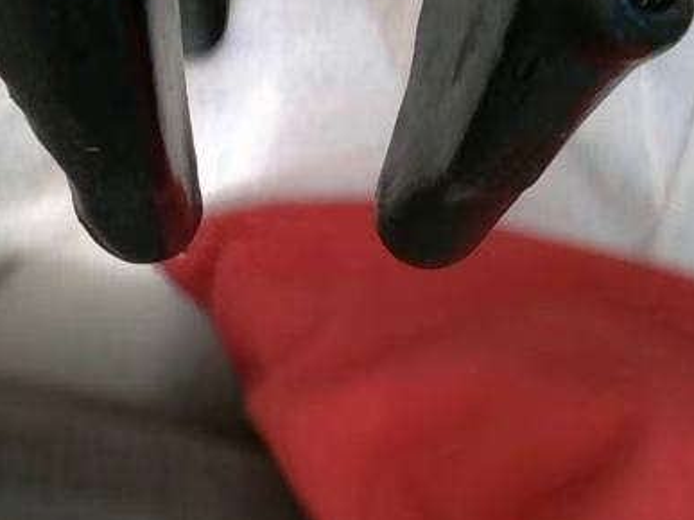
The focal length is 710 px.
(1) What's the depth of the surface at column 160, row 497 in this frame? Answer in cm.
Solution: Estimated at 29.4 centimetres.
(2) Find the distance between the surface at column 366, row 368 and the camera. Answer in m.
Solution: 0.277 metres from the camera.
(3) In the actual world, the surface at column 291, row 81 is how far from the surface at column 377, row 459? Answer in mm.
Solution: My estimate is 453 millimetres.
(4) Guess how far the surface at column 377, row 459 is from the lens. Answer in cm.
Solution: Approximately 24.1 centimetres.
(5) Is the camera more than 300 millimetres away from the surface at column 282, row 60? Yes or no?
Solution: yes
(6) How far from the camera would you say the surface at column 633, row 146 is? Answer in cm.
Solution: About 77.0 centimetres from the camera.
